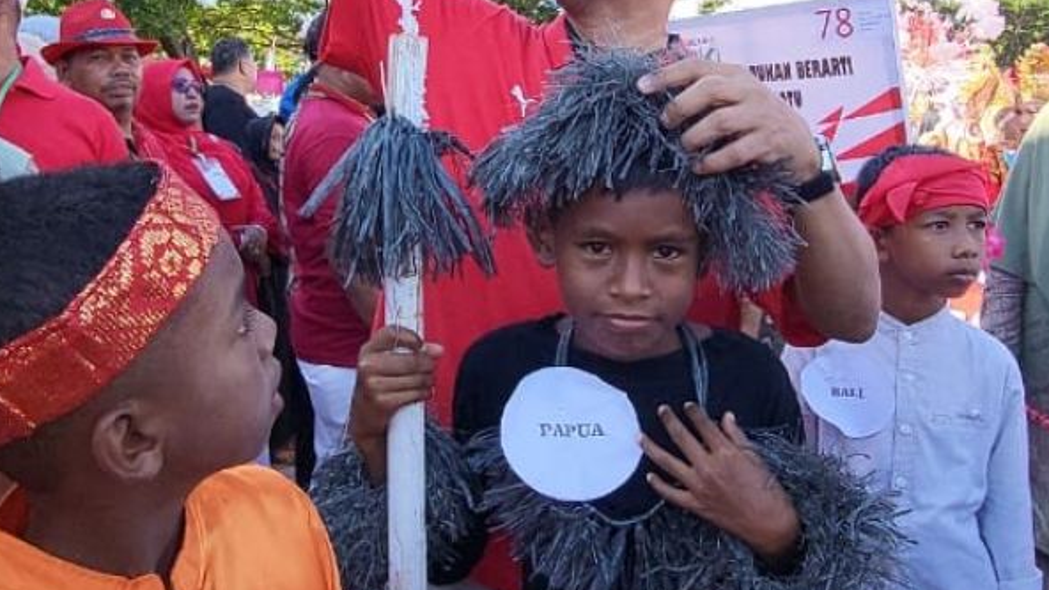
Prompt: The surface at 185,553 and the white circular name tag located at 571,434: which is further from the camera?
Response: white circular name tag located at 571,434

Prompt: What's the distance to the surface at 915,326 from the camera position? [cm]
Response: 183

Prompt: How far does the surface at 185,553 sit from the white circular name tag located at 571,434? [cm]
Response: 37

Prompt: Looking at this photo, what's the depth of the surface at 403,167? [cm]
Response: 125

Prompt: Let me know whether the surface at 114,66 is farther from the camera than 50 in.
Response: yep

